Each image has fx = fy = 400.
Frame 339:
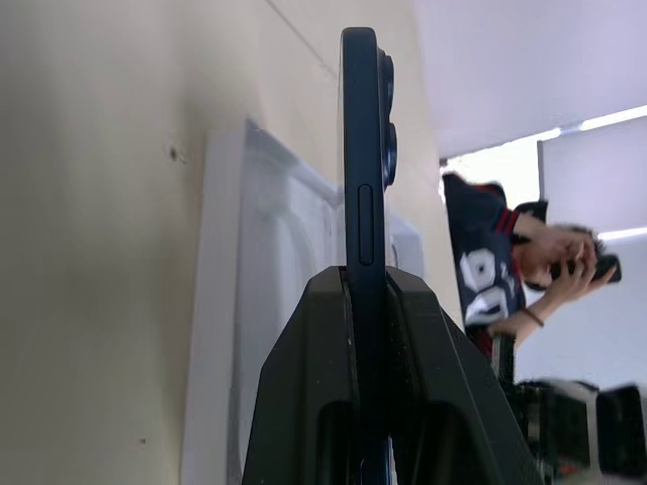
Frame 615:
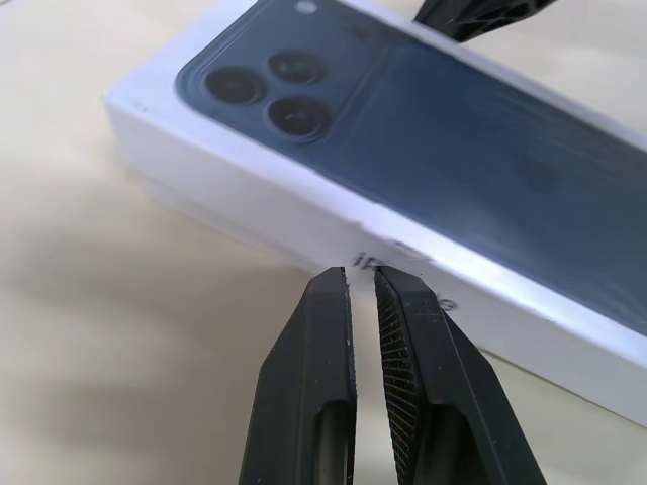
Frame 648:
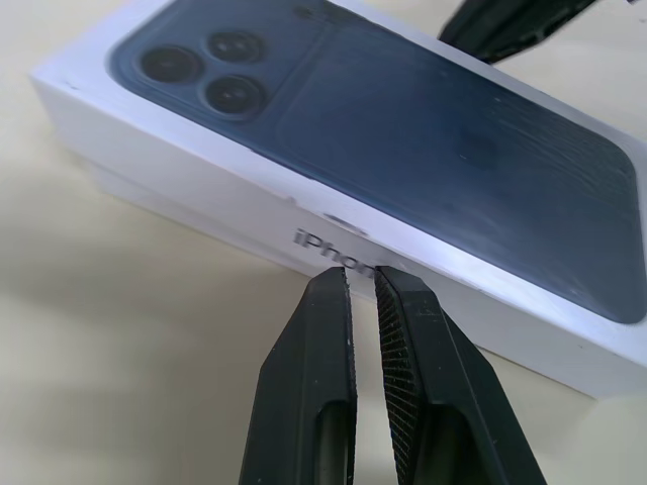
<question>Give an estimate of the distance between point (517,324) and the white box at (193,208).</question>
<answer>Approximately 89 mm.</answer>
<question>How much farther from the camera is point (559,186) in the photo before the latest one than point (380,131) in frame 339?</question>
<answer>24 mm.</answer>
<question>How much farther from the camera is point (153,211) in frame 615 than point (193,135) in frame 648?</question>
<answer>29 mm.</answer>
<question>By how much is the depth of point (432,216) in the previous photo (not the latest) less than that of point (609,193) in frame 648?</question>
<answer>26 mm.</answer>
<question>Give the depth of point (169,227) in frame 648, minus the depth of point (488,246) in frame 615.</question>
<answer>26 mm.</answer>
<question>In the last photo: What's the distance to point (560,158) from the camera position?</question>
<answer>Approximately 122 mm.</answer>
